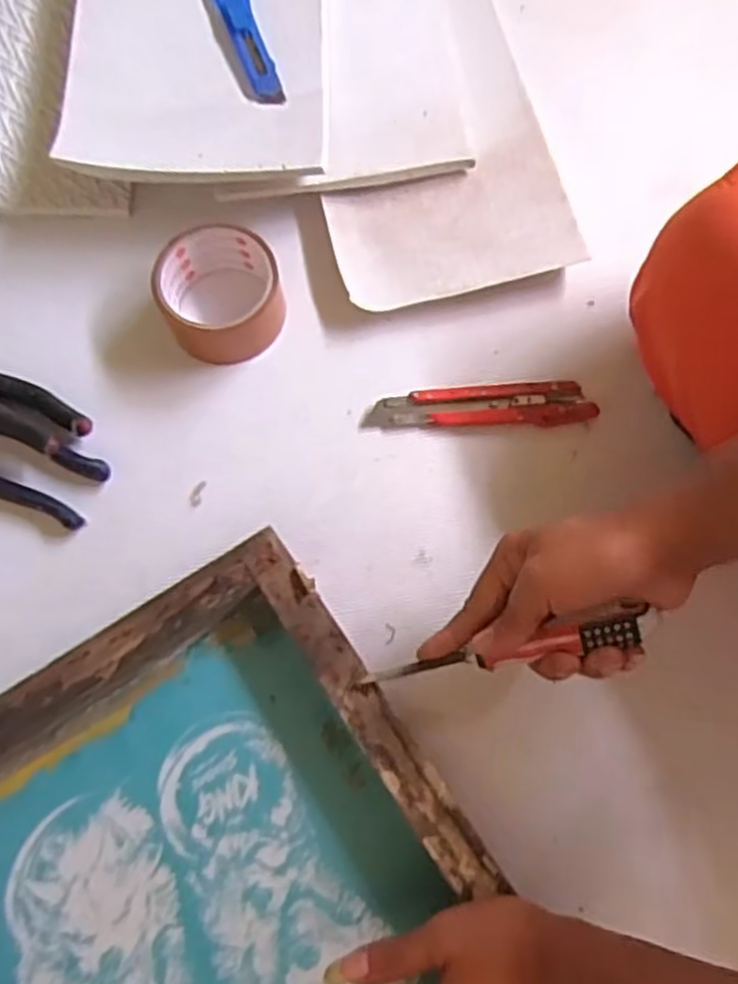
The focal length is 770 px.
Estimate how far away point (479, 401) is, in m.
0.557
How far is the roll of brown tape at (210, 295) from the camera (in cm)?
56.4
